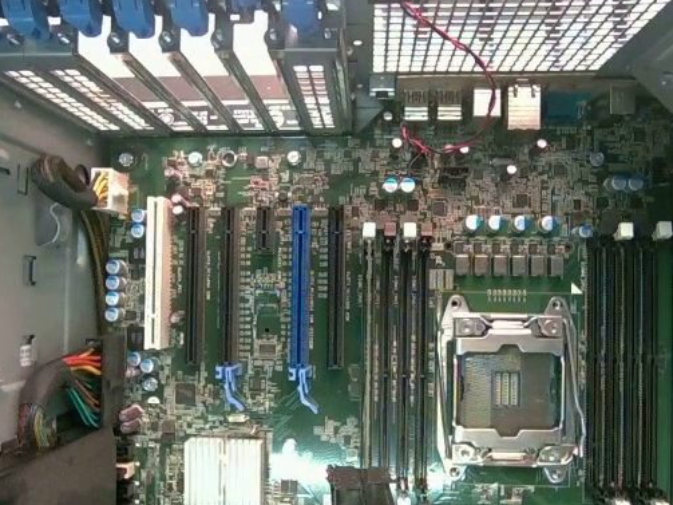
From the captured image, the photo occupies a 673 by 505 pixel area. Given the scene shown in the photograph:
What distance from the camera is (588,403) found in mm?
288

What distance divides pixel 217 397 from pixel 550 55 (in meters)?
0.251

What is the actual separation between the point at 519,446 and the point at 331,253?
150 millimetres

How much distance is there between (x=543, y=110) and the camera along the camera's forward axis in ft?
0.977

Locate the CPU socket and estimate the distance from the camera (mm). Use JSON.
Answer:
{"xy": [503, 389], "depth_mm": 292}

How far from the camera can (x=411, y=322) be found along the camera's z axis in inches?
11.77

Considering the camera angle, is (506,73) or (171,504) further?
(171,504)

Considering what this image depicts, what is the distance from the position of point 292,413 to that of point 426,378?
0.080m

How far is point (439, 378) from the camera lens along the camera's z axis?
11.62 inches

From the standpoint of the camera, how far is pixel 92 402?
28.1 centimetres

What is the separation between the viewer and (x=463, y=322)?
291mm

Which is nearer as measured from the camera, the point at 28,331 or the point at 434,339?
the point at 28,331

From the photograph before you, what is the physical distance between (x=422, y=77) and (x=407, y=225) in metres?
0.077

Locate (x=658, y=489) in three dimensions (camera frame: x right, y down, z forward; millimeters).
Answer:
(175, 128, 276)

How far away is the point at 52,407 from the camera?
268mm

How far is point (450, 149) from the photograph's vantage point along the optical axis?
29.5 cm

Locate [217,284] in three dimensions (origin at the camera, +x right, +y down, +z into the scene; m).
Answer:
(-0.070, 0.019, 0.309)
